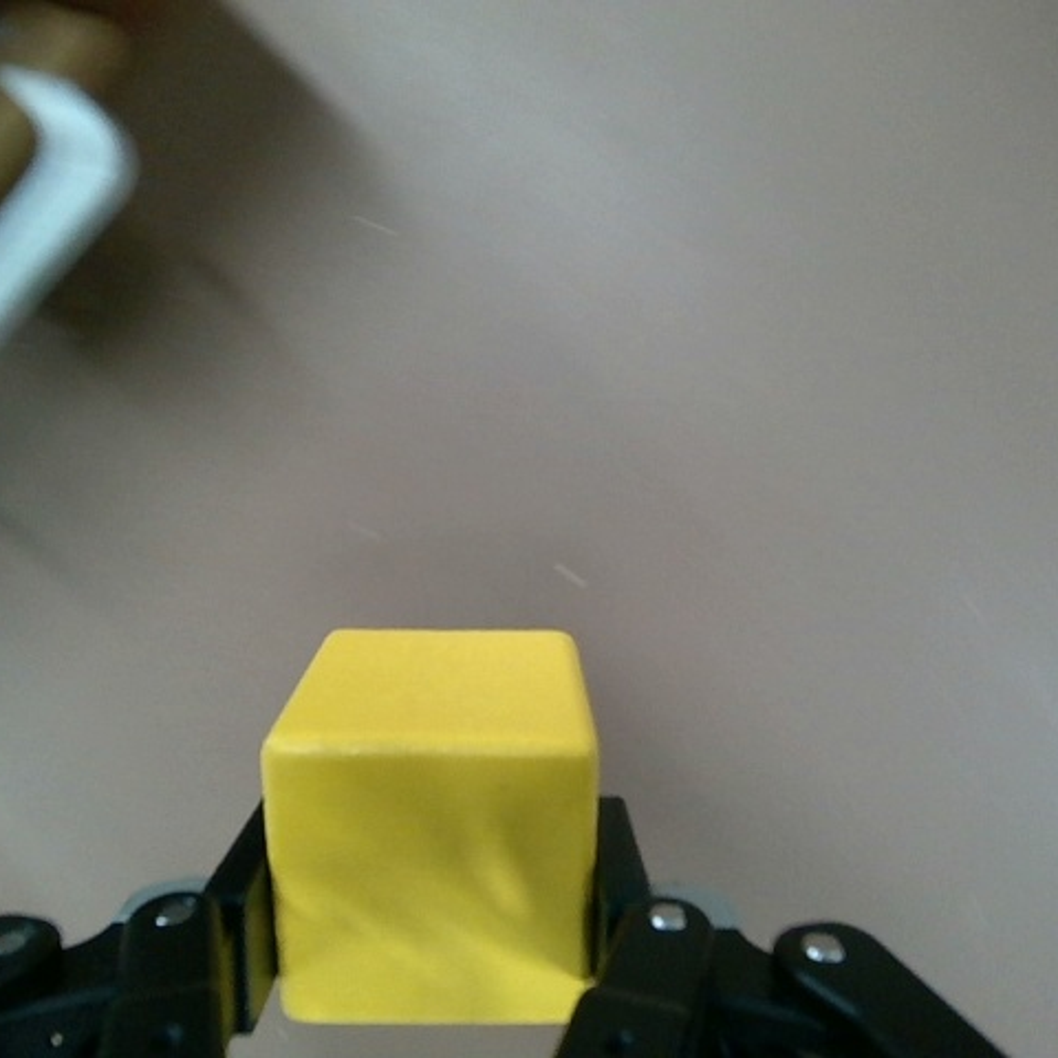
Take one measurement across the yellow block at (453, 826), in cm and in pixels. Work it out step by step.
Actual span ≈ 4.8 cm
Opposite edges: (267, 826), (596, 826)
Apparent span = 596 - 267 = 329 px
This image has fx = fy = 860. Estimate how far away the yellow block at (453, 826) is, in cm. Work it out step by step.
Depth = focal length * actual span / apparent span = 860 * 4.8 / 329 = 12.5 cm
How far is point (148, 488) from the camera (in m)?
0.43
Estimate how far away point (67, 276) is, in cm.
41.2
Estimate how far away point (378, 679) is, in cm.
14.6
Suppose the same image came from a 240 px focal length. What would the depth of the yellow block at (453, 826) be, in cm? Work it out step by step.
Depth = focal length * actual span / apparent span = 240 * 4.8 / 329 = 3.5 cm
